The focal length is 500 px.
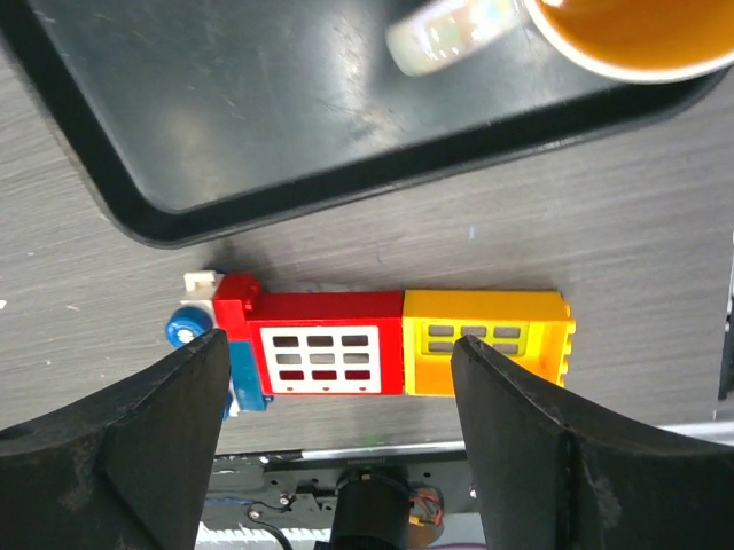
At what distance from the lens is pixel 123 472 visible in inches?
3.05

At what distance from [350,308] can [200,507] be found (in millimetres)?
199

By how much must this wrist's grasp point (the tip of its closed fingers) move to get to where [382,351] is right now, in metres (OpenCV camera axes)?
(0.018, 0.028, 0.165)

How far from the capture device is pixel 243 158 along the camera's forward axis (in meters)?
0.296

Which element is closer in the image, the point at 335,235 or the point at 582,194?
the point at 582,194

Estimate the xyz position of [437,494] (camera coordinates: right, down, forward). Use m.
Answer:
(0.061, 0.190, 0.427)

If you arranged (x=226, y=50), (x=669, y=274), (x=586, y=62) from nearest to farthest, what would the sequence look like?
(x=586, y=62)
(x=226, y=50)
(x=669, y=274)

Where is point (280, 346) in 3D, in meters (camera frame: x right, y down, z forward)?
(-0.055, 0.046, 0.315)

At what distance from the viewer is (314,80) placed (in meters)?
0.268

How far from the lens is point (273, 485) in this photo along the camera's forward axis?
45.0 cm

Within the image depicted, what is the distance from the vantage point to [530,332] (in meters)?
0.334

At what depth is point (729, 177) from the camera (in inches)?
10.58

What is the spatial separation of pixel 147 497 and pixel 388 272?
0.248m

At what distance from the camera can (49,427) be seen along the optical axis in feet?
0.244

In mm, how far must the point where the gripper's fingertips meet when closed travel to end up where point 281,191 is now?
170

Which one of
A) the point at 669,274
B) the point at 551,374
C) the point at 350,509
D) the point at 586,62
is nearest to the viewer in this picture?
the point at 586,62

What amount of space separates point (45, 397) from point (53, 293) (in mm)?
130

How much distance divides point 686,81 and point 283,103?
0.199 m

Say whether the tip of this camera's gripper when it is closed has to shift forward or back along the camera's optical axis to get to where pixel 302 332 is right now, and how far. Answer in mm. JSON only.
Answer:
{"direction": "forward", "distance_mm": 159}

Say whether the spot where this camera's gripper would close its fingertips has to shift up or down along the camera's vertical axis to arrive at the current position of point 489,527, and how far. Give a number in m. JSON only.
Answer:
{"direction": "down", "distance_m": 0.037}

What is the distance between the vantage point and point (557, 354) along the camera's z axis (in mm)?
312

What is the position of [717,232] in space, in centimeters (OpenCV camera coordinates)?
(19.7, -2.4, 28.5)

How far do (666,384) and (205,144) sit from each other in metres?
0.343

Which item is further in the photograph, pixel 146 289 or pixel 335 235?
pixel 146 289

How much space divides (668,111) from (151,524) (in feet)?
0.858

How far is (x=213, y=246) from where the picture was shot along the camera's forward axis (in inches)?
13.11
